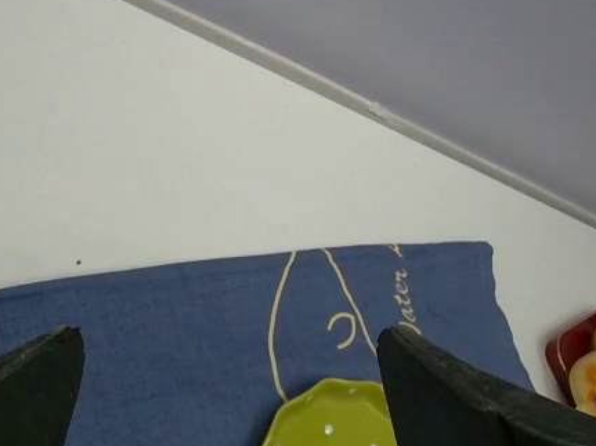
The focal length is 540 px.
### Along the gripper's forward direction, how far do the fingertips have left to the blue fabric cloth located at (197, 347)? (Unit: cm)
13.3 centimetres along the approach axis.

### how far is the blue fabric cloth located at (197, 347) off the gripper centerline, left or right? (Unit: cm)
3.5 centimetres left to line up with the blue fabric cloth located at (197, 347).

